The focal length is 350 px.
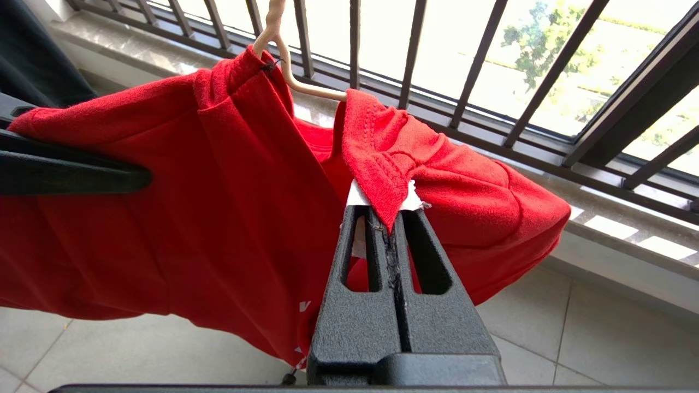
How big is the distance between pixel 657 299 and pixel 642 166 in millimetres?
432

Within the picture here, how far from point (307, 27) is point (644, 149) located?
76.8 centimetres

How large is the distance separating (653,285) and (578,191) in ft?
1.032

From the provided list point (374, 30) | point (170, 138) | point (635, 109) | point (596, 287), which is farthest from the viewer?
point (596, 287)

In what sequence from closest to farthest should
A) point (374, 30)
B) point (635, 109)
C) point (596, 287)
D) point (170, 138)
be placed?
point (170, 138) < point (635, 109) < point (374, 30) < point (596, 287)

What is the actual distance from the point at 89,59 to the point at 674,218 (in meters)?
1.757

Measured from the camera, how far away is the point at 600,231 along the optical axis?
30.76 inches

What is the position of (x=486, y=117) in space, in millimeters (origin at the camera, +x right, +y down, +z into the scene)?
(327, -191, 863)

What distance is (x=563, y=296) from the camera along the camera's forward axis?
0.976 m

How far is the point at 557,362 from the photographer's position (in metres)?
0.908

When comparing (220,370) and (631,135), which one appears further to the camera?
(220,370)

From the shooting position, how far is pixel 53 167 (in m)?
0.137

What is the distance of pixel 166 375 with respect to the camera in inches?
35.74

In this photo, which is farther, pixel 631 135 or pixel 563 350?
pixel 563 350

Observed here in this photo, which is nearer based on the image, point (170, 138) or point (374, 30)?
point (170, 138)

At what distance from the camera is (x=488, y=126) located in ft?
2.774

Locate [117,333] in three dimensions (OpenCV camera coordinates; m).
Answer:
(-0.634, 0.371, 0.952)

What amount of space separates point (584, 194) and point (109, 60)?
1.446 m

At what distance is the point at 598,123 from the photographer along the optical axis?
2.219 ft

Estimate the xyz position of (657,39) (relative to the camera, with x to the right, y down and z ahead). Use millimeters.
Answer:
(501, -257, 580)

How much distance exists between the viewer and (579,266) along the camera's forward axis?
937 millimetres

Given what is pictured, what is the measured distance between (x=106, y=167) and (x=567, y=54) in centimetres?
67.3

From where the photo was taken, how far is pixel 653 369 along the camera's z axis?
0.892 m
